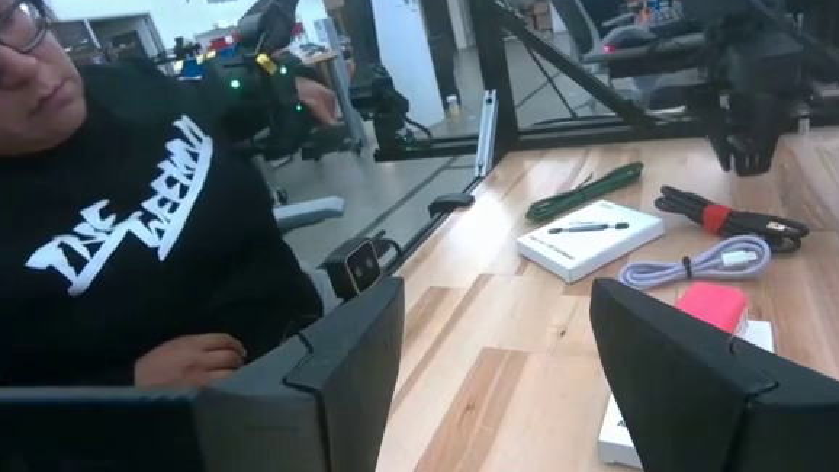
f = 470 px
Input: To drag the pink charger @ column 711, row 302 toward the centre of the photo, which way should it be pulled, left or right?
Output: left
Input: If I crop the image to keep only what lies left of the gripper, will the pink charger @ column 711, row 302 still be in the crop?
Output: no
